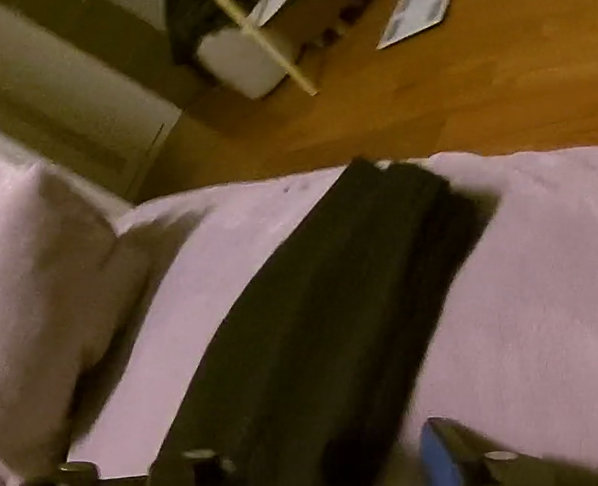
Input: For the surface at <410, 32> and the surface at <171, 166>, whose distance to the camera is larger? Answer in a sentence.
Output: Of the surface at <410, 32> and the surface at <171, 166>, the one farther from the camera is the surface at <171, 166>.
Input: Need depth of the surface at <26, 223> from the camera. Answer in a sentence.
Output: The estimated depth of the surface at <26, 223> from the camera is 0.43 m.
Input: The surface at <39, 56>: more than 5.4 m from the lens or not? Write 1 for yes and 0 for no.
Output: 0
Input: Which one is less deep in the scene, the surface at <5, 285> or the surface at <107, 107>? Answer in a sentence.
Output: Out of the surface at <5, 285> and the surface at <107, 107>, closest to the camera is the surface at <5, 285>.
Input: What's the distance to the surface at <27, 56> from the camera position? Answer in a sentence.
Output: The distance from the camera to the surface at <27, 56> is 2.97 m.
